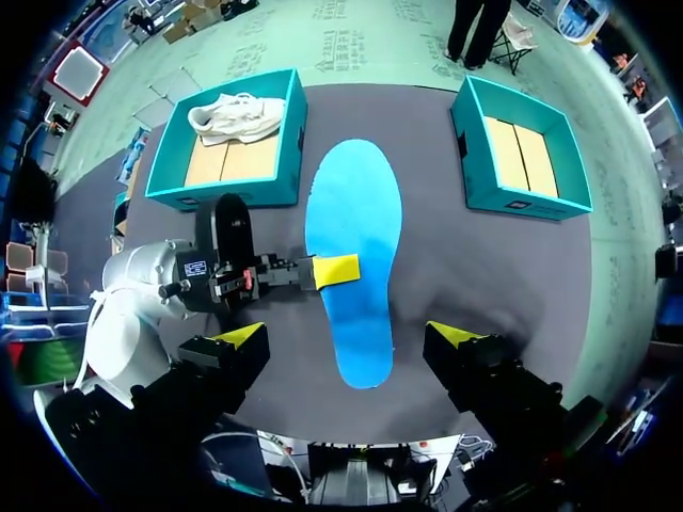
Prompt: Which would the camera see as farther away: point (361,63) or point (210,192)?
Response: point (361,63)

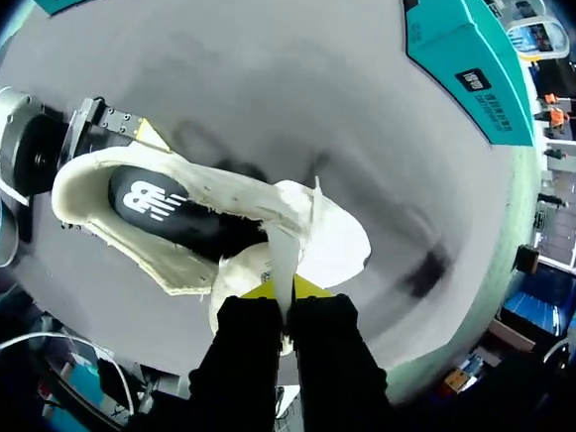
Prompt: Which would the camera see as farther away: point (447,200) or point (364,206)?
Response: point (447,200)

